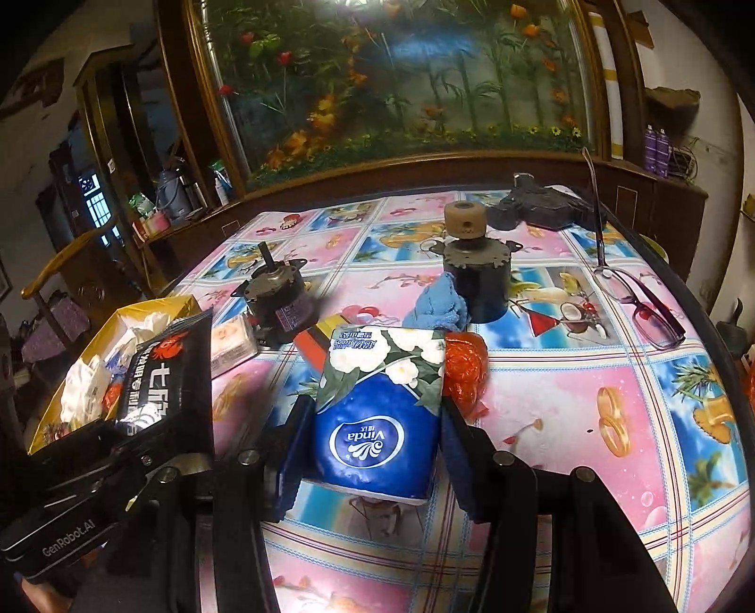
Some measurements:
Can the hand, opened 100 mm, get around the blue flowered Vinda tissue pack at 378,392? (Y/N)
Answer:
Y
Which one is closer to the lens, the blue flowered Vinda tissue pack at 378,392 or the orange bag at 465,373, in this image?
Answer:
the blue flowered Vinda tissue pack
